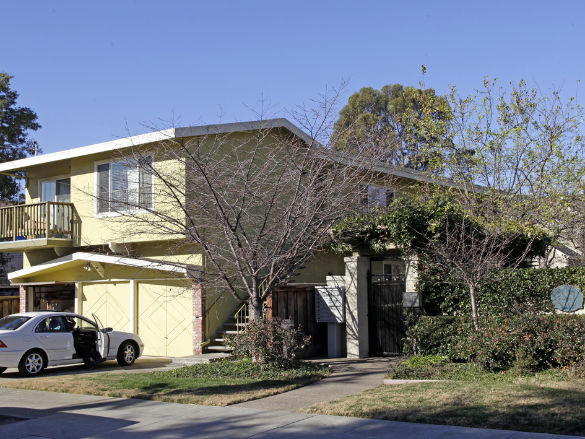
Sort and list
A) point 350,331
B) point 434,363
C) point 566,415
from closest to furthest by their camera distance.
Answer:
point 566,415, point 434,363, point 350,331

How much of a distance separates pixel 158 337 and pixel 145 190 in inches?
166

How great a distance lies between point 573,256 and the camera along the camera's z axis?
15403 millimetres

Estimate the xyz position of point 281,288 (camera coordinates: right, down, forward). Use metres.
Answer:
(-0.26, 1.72, 15.06)

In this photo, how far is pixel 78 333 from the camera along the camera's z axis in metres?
14.8

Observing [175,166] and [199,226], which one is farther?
[175,166]

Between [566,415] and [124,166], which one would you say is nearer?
[566,415]

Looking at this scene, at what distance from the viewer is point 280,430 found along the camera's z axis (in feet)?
25.3

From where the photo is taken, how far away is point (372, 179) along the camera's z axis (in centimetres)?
1463

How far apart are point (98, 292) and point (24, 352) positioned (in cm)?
533

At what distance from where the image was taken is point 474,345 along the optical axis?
1116 cm

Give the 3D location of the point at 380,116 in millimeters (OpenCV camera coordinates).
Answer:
(5209, -6093, 36167)

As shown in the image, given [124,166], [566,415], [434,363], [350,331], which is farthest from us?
[124,166]

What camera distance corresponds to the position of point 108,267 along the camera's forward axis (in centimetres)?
1829

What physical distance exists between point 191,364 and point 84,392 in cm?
365

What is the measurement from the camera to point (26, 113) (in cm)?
3219

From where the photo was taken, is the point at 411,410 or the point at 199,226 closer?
the point at 411,410

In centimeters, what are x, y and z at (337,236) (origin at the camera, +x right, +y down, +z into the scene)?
(111, 43, 1517)

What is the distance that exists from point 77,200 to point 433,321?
11736mm

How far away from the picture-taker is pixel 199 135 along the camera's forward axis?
52.4 ft

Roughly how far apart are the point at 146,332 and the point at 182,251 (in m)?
2.69

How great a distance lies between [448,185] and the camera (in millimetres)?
19671

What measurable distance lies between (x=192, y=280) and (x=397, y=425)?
341 inches
